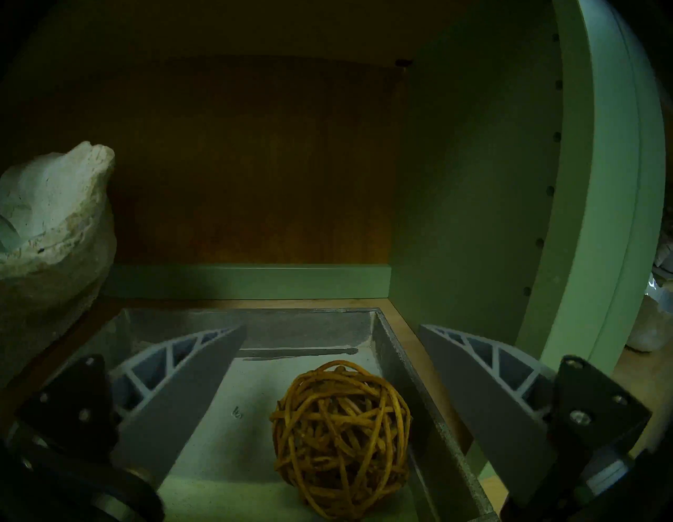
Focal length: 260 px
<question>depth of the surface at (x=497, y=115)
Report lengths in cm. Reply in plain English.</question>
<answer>Somewhere near 17.0 centimeters.</answer>
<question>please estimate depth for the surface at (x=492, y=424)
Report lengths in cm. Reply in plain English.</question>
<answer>I'd say 6.4 centimeters.</answer>
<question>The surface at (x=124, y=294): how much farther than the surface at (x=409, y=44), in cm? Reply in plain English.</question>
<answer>10.5 centimeters more distance.</answer>
